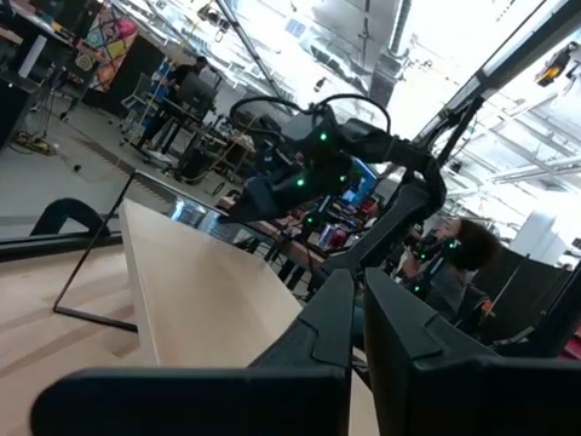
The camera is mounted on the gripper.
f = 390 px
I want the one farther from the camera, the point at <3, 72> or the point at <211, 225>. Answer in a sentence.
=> I'd go with the point at <3, 72>.
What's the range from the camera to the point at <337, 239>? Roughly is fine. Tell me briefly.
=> Depth: 2.1 m.
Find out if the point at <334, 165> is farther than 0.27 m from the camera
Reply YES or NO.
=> YES
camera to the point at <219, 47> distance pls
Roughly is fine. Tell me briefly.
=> Close to 5.2 m.
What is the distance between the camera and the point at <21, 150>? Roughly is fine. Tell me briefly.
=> Estimated at 3.5 m.
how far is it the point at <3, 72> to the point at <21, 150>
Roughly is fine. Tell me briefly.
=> 0.7 m
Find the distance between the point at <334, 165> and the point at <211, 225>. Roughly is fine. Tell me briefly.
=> Straight line: 0.2 m.
